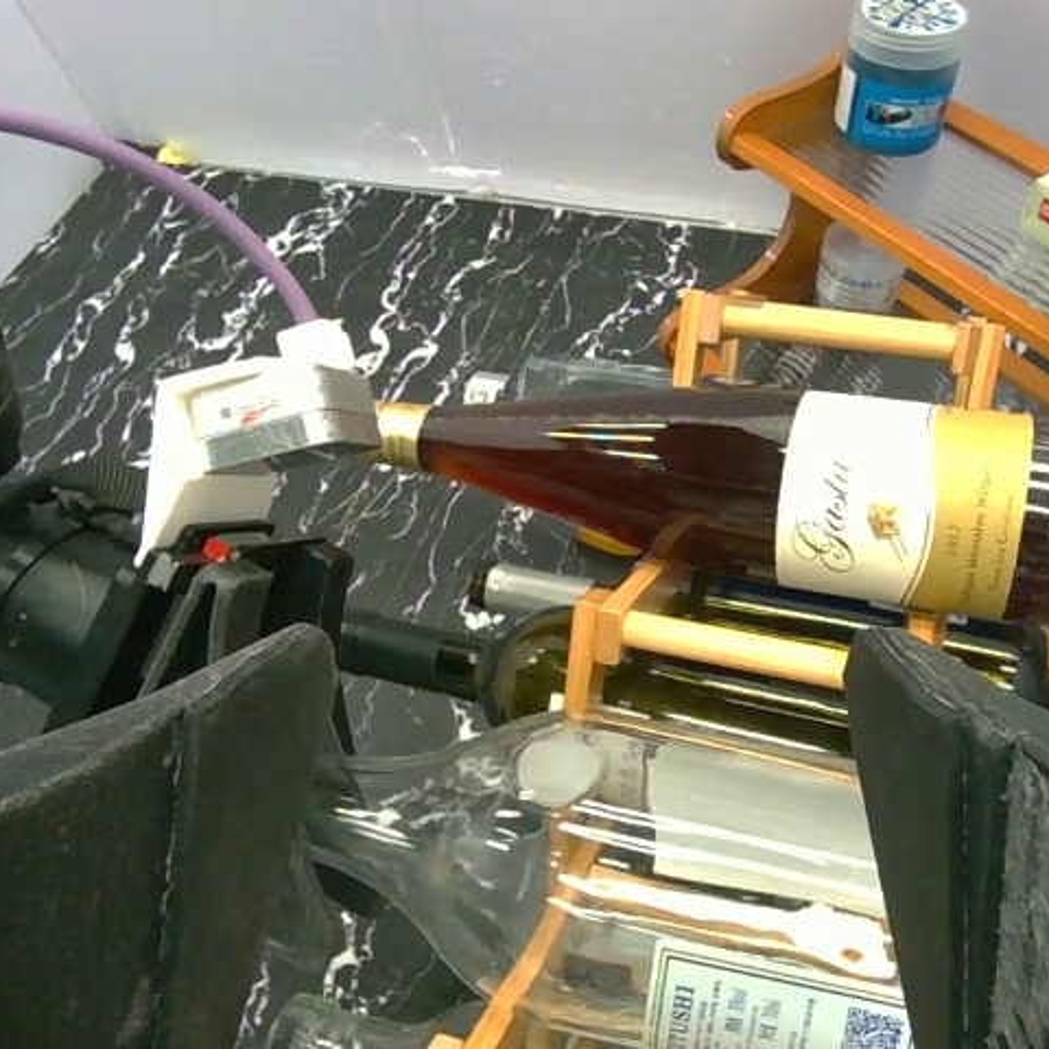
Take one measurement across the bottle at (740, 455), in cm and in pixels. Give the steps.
Physical size: about 6.9 cm
Edges: (727, 574), (748, 389)
Apparent size = sqrt((748 - 727)^2 + (574 - 389)^2) = 186 px
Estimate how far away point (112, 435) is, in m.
0.731
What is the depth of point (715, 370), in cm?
45.5
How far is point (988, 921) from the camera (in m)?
0.093
